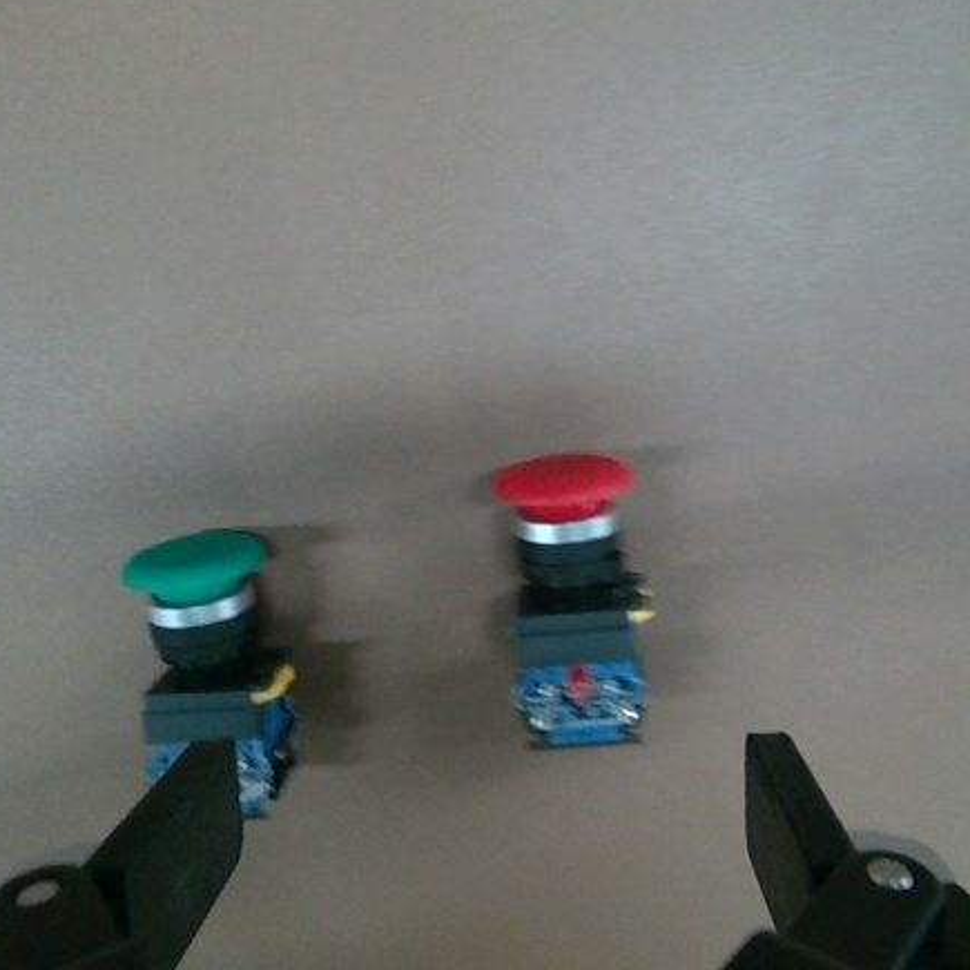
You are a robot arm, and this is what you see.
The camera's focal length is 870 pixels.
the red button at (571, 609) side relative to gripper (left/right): Right
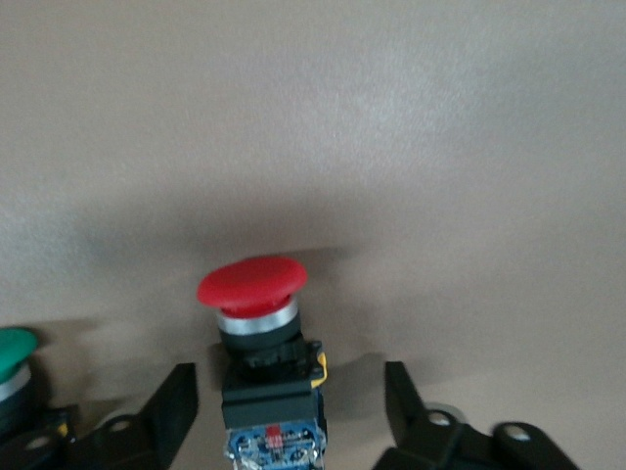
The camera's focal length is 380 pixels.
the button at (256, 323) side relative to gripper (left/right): Left
